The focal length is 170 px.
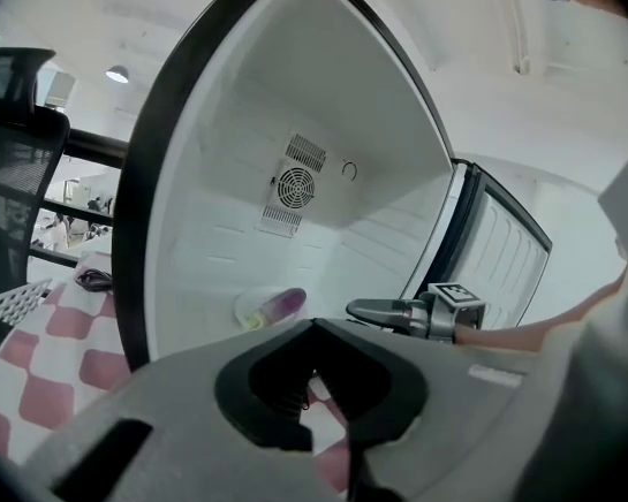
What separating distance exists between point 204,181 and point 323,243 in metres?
0.307

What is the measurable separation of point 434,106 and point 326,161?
0.236 meters

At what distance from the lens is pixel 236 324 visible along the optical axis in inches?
11.43

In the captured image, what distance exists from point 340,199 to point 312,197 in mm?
84

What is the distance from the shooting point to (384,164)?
1.182 ft

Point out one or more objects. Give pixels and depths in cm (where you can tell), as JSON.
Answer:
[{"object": "pale plate", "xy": [247, 312], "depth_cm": 32.9}, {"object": "purple eggplant", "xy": [285, 303]}]

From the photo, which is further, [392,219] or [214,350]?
[392,219]

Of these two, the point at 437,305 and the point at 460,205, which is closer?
the point at 437,305

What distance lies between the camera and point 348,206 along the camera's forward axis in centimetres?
44.3

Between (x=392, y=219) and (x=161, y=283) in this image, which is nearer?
(x=161, y=283)

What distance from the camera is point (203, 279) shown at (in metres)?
0.313

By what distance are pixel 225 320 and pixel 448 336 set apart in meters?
0.342

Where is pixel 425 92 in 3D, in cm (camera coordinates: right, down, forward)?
(14.3, -19.4, 14.6)

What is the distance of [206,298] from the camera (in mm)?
305

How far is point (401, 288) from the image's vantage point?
339 mm

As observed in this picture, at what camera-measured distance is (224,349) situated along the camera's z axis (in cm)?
7.2

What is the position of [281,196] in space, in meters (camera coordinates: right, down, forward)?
(-0.063, -0.107, 0.327)

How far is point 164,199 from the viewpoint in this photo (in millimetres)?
74
